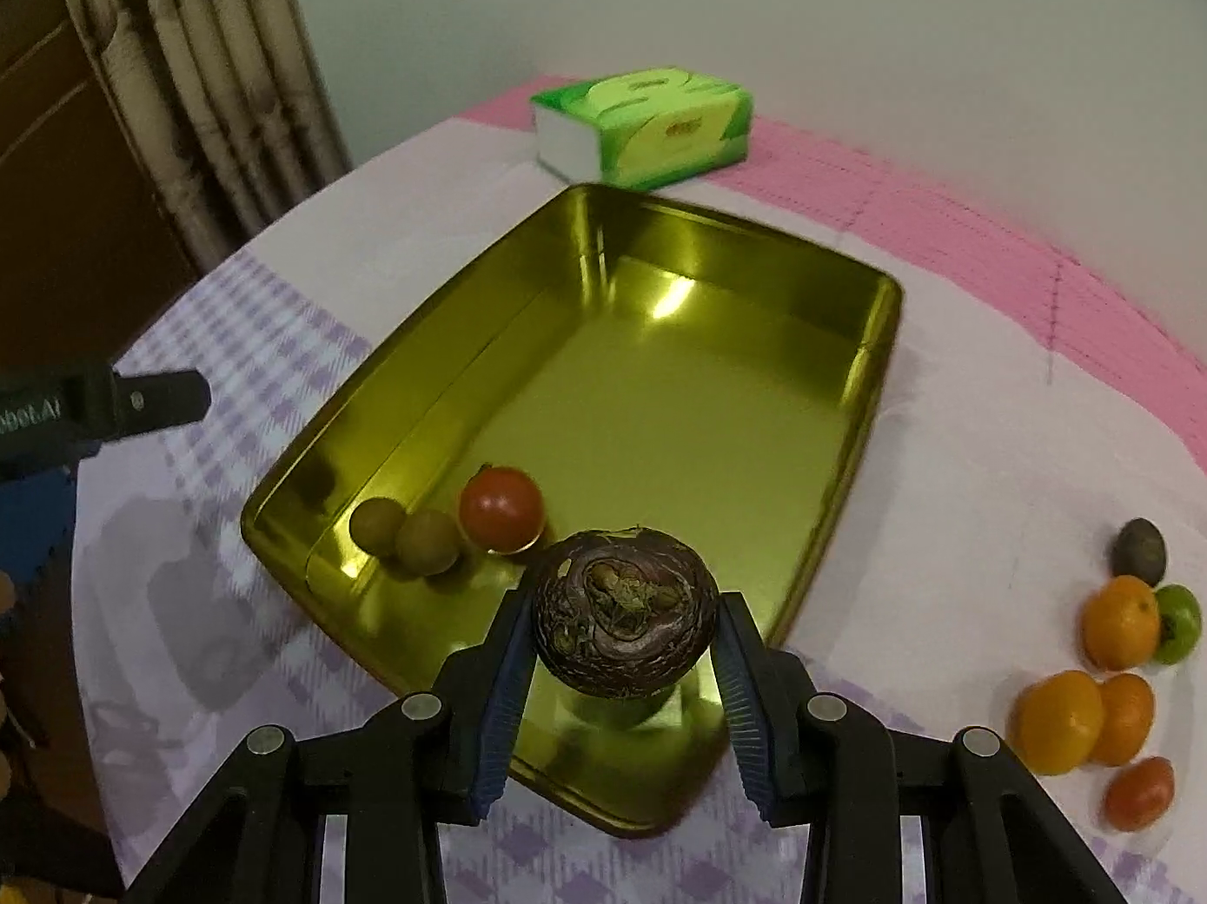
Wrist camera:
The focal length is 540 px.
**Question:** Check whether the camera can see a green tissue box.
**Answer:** yep

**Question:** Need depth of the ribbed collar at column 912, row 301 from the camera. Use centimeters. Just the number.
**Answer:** no ribbed collar in this image

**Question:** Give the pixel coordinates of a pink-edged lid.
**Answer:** not in the image

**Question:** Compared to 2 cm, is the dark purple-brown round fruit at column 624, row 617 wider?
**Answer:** yep

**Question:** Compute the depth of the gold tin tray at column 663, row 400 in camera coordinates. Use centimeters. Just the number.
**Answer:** 23.2

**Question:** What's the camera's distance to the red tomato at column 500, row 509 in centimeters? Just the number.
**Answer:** 18.0

